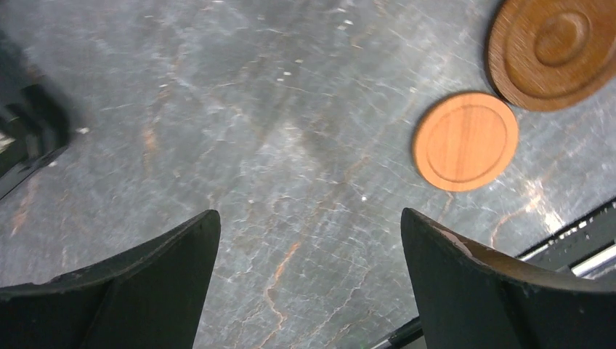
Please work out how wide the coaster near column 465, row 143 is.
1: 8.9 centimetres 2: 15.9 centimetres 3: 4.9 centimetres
1
